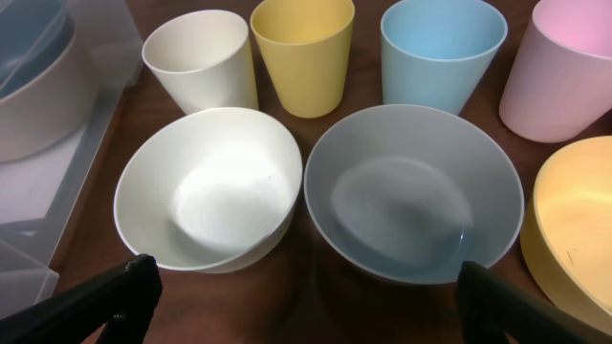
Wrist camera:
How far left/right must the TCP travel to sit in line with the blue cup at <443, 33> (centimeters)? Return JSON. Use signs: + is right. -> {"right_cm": 10.4}
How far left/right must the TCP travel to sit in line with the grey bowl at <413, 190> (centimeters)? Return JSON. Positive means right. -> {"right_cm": 7.9}
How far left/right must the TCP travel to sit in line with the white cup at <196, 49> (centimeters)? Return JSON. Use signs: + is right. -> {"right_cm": -8.9}
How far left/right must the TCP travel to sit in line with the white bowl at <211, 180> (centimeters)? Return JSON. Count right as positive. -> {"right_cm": -7.5}
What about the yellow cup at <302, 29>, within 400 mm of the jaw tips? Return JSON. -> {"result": true}
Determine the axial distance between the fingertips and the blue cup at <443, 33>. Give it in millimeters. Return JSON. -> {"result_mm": 182}
